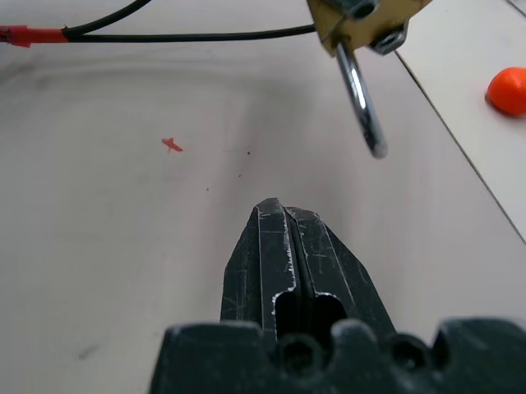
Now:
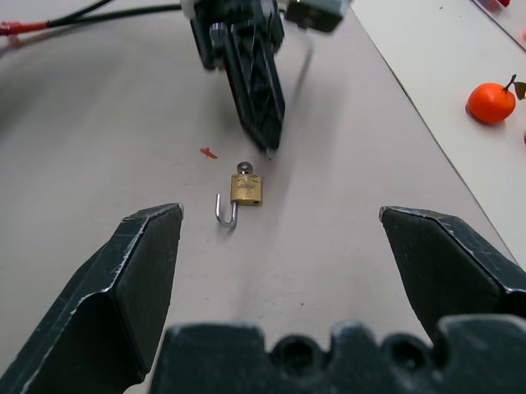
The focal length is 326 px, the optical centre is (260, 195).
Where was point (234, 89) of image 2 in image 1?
moved
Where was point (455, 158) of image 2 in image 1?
[477, 156]
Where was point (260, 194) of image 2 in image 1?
moved
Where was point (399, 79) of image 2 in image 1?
[407, 64]
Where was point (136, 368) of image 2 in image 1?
on the gripper
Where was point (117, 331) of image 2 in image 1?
on the gripper
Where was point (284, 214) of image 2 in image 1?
hidden
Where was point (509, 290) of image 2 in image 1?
on the gripper
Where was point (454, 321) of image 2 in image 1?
on the gripper
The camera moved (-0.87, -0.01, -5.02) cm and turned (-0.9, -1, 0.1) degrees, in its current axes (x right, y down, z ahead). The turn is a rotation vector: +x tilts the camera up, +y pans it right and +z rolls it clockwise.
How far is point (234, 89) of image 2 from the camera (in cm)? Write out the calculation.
Match in image 1: it moved, so can't triangulate
Depth ≈ 20.7 cm
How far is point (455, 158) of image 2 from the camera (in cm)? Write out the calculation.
Match in image 1: (477, 156)
Lens distortion: small
With the camera's turn undone = (477, 156) rotated by (0.9, 1, -0.1) degrees = (486, 150)
Parallax in x = 486 - 455 = 31 px
Pixels from centre = 486 - 260 = 226 px
Depth = (focal length × move right - pixels from centre × move ahead) / parallax = (326 × (-0.87) - 226 × (-5.02)) / 31 = (-283.62 - (-1134.52)) / 31 = 850.9 / 31 = 27.4 cm
